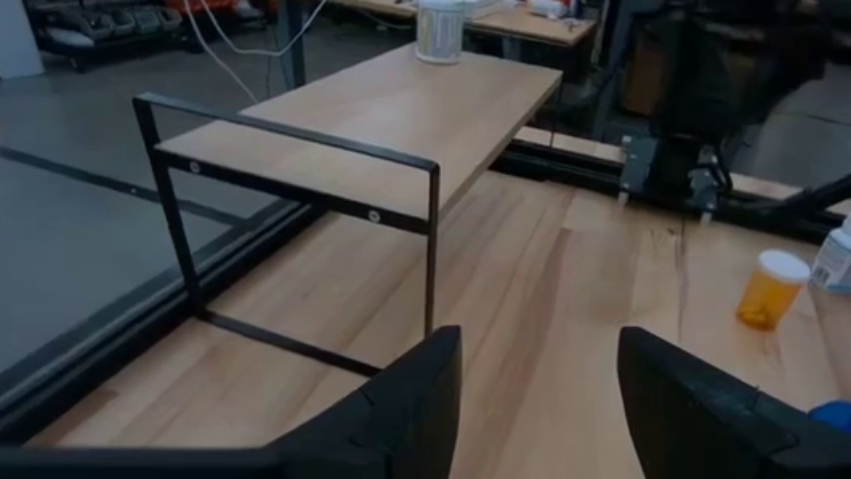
Q: If a rail moved the gripper sideways until it reached the cluttered worktable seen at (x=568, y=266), would it carry the gripper left or right in the camera image?
A: Right
Q: If the gripper must move toward the cluttered worktable, should it shift right or left in this view?
A: Right
Q: Which way should the gripper move sideways to bump into the white cap seen at (x=781, y=265), left or right, from the camera's view?
A: Right
